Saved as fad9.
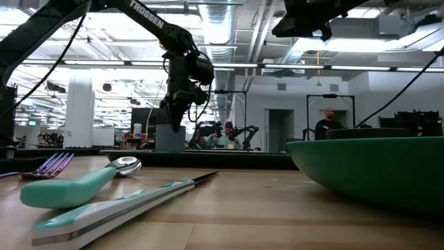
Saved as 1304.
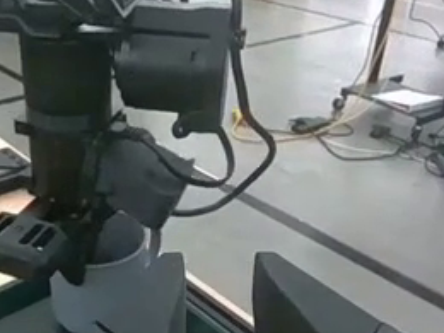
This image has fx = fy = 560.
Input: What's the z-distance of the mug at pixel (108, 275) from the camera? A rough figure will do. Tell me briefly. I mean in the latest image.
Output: Maybe 44 centimeters.
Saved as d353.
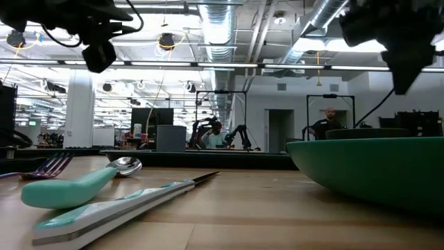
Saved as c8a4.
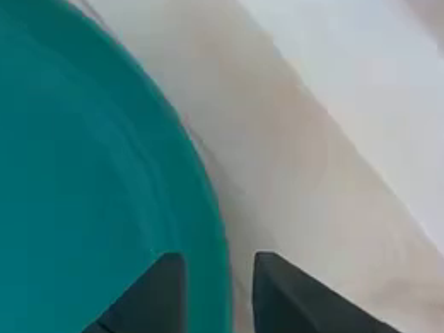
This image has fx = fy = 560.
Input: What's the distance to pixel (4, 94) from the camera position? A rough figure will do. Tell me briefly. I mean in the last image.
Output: Roughly 21 centimeters.
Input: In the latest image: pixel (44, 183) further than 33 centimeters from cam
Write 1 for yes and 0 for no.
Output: 0
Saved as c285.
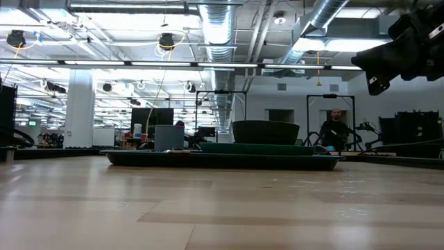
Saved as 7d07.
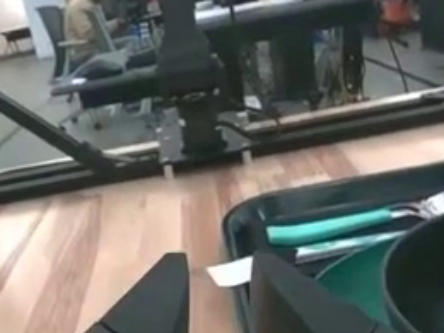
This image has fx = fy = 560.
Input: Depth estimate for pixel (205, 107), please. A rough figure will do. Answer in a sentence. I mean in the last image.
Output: The camera is 76 centimeters from pixel (205, 107).
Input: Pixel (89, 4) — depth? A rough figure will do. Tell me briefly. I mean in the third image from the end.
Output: 21 centimeters, roughly.
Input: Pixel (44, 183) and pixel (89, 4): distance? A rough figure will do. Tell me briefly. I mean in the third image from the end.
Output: About 7 centimeters apart.
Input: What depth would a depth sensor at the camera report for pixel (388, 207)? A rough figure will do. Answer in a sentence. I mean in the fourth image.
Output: I'd say 22 centimeters.
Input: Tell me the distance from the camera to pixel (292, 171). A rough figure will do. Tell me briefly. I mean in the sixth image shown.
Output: Estimated at 70 centimeters.
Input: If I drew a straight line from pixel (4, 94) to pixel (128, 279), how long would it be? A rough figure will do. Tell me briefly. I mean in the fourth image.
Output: 9 centimeters or so.
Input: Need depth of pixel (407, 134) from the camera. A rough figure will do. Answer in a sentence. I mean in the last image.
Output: Pixel (407, 134) sits about 77 centimeters away.
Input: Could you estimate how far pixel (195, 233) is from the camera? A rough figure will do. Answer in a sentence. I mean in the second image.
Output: I'd estimate 204 centimeters.
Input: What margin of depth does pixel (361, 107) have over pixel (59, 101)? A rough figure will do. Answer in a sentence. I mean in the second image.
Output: That's about 279 centimeters.
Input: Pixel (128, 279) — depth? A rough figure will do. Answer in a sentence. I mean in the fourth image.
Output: Its depth is about 22 centimeters.
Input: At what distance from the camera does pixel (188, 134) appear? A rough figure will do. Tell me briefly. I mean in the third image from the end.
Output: Maybe 22 centimeters.
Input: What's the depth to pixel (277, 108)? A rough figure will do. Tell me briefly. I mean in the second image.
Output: About 302 centimeters from the camera.
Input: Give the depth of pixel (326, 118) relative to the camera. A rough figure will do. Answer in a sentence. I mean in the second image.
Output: It's 295 centimeters away.
